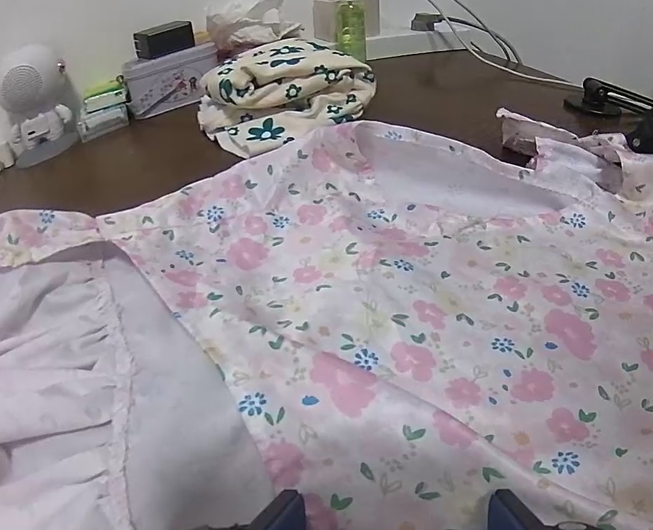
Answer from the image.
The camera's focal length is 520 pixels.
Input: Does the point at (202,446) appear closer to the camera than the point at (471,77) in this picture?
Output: Yes
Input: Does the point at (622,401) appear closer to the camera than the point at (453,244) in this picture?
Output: Yes
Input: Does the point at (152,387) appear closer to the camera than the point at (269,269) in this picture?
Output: Yes
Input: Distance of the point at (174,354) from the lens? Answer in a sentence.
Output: The point at (174,354) lies at roughly 0.207 metres from the camera.
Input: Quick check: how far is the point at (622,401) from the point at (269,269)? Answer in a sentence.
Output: The estimated distance from the point at (269,269) to the point at (622,401) is 0.175 metres.
